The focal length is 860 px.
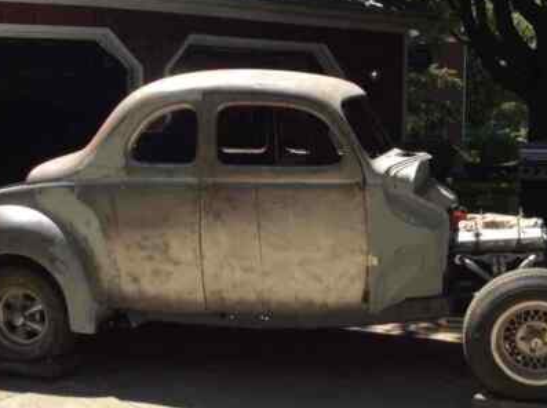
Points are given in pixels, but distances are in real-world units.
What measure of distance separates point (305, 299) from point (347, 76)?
23.8ft

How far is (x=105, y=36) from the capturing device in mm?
9273

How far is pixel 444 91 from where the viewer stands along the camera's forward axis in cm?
3590

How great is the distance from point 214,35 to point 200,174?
5202 millimetres

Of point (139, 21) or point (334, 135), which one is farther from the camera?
point (139, 21)

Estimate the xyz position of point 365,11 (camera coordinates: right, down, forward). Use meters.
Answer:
(1.27, -2.63, 11.95)

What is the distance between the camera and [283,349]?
640 centimetres

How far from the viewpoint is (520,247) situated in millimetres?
5569

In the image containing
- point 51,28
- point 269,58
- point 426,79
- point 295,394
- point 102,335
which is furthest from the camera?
point 426,79

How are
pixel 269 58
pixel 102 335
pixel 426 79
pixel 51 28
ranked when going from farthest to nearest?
pixel 426 79 > pixel 269 58 > pixel 51 28 > pixel 102 335

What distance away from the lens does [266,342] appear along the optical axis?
659 cm

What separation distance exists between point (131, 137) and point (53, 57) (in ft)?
29.2

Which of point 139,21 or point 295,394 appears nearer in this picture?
point 295,394

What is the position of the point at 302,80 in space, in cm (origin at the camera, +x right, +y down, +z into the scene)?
(19, -83, 582)

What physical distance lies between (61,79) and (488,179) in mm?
11864

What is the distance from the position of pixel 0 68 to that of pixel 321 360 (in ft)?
34.3

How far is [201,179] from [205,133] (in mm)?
309

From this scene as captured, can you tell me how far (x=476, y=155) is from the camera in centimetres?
3187

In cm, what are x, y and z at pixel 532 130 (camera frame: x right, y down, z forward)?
(372, -106, 1244)

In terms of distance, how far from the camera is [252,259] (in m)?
5.49

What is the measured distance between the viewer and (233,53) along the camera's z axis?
1081cm

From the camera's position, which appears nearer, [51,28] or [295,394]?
[295,394]

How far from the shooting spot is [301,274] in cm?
546
